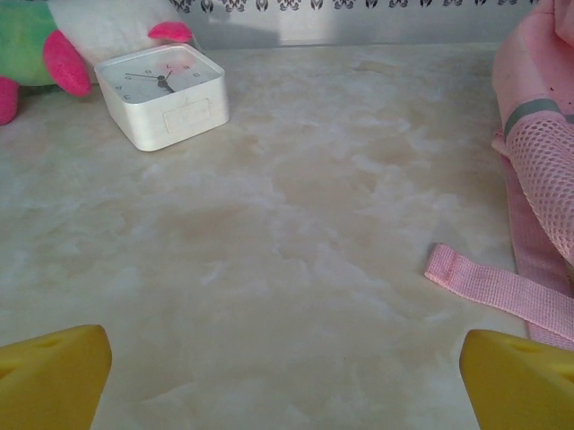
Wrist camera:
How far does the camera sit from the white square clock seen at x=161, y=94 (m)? 0.265
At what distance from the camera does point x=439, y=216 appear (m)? 0.220
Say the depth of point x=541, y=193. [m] 0.175
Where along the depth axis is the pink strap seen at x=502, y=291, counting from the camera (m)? 0.181
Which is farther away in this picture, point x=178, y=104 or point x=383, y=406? point x=178, y=104
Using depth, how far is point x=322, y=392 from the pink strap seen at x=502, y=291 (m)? 0.108
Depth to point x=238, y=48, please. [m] 0.414
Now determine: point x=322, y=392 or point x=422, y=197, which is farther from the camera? point x=422, y=197
